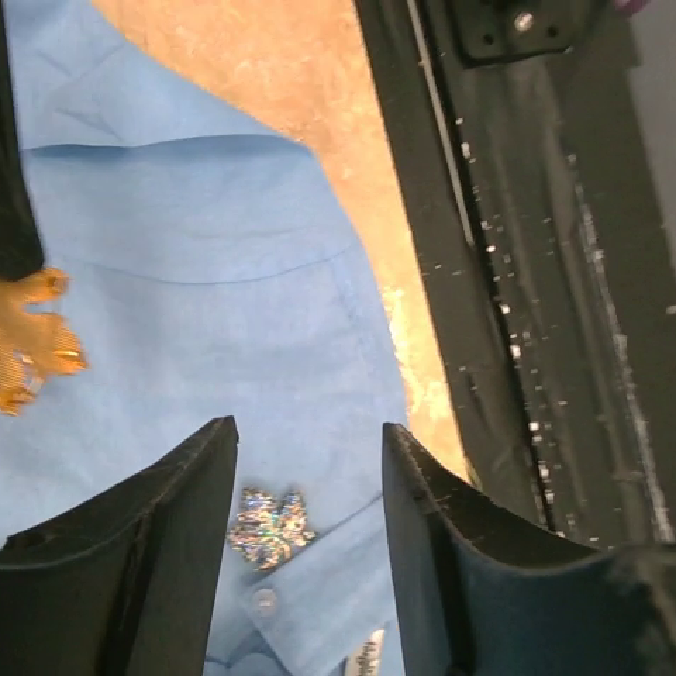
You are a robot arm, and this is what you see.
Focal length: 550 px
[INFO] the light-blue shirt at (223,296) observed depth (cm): 26.9
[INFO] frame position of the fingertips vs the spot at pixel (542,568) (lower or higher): higher
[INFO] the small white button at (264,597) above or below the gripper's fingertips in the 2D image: below
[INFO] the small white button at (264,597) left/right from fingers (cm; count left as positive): 2.5
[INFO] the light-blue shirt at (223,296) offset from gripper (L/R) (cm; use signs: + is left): 4.7
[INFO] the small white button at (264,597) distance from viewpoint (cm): 24.7
